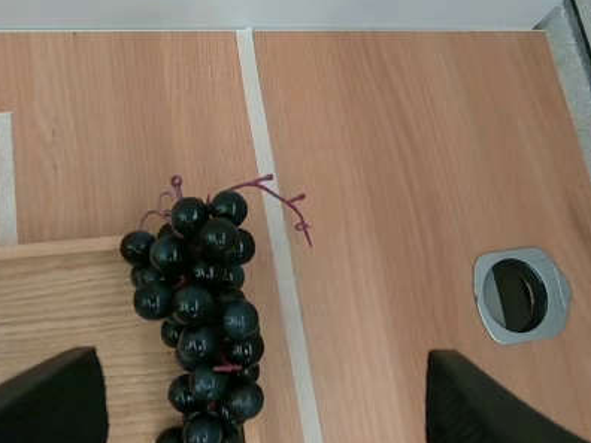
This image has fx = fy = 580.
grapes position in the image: (194,336)
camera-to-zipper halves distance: not in view
